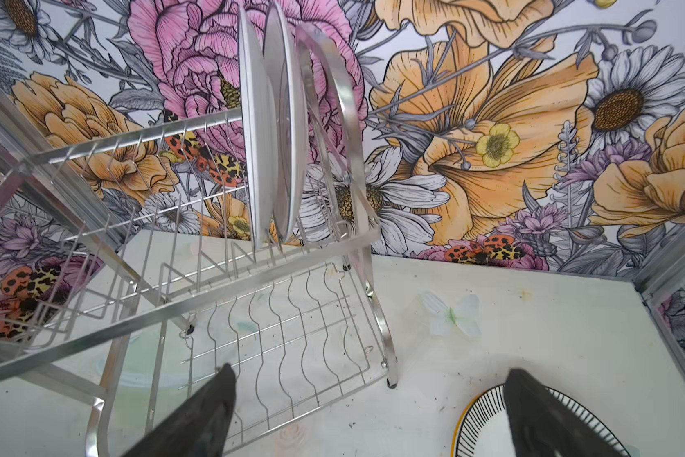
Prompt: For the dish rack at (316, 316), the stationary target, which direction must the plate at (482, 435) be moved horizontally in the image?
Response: left

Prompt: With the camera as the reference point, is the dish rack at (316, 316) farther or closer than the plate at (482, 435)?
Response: farther

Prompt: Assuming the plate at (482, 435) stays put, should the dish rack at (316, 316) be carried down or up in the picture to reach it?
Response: down

